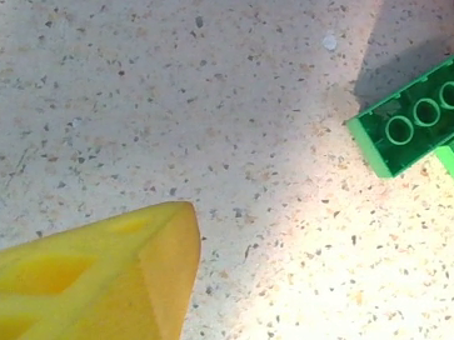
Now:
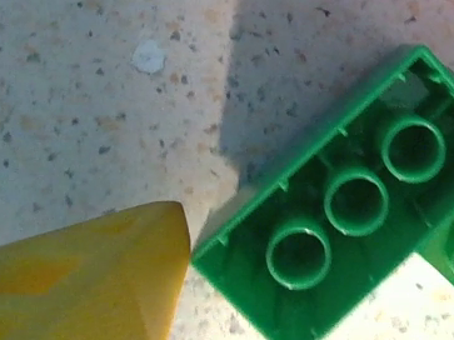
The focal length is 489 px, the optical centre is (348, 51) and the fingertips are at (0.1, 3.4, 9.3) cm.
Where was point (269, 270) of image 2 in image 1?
[386, 134]
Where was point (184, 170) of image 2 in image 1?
[336, 98]
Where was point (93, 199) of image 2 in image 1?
[290, 102]
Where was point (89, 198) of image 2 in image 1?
[289, 101]
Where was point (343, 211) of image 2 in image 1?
[420, 115]
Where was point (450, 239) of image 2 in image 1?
out of view
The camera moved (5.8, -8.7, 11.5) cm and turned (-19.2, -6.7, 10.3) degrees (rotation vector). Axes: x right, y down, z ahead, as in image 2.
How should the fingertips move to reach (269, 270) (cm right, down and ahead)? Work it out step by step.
In image 1: (386, 134)
Lens distortion: small
Without the rotation = (386, 134) rotated by (19.2, 6.7, -10.3) degrees = (444, -44)
Shift in y = -44 - 270 = -314 px
Pixels from centre = -44 - 51 = -95 px
Depth = (focal length × move down - pixels from centre × move ahead) / shift = (489 × (-8.7) - (-95) × 11.5) / (-314) = (-4254.3 - (-1092.5)) / (-314) = -3161.8 / (-314) = 10.1 cm
Right of the camera = (x - centre x) × depth / focal length = (269 - 348) × 10.1 / 489 = -1.6 cm
Down from the camera = (y - centre y) × depth / focal length = (270 - 51) × 10.1 / 489 = 4.5 cm
From the fingertips = (right, down, depth) - fingertips = (-1.6, 4.5, 10.1) - (0.1, 3.4, 9.3) = (-1.7, 1.1, 0.8) cm
Between the fingers? maybe
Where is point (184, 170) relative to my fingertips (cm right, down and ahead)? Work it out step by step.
In image 1: (336, 98)
Lens distortion: small
Without the rotation = (336, 98) rotated by (19.2, 6.7, -10.3) degrees = (388, -72)
Shift in y = -72 - 170 = -242 px
Pixels from centre = -72 - 51 = -123 px
Depth = (focal length × move down - pixels from centre × move ahead) / shift = (489 × (-8.7) - (-123) × 11.5) / (-242) = (-4254.3 - (-1414.5)) / (-242) = -2839.8 / (-242) = 11.7 cm
Right of the camera = (x - centre x) × depth / focal length = (184 - 348) × 11.7 / 489 = -3.9 cm
Down from the camera = (y - centre y) × depth / focal length = (170 - 51) × 11.7 / 489 = 2.8 cm
From the fingertips = (right, down, depth) - fingertips = (-3.9, 2.8, 11.7) - (0.1, 3.4, 9.3) = (-4.0, -0.6, 2.4) cm
Between the fingers? no
